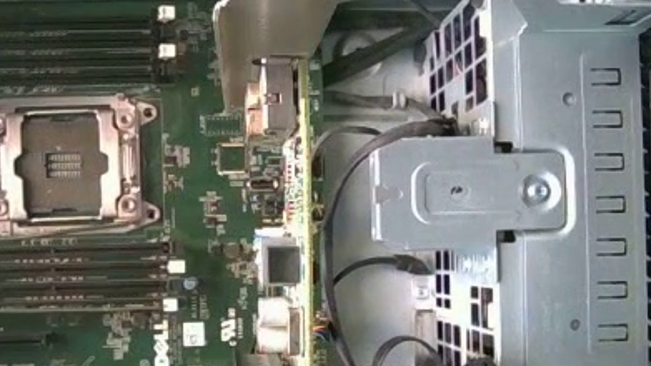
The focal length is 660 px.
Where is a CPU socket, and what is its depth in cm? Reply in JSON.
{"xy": [64, 162], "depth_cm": 35.7}
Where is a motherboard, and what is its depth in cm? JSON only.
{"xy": [37, 225], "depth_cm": 35.6}
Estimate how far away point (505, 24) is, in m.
0.287
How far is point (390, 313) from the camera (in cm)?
38.0
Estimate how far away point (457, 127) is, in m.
0.308
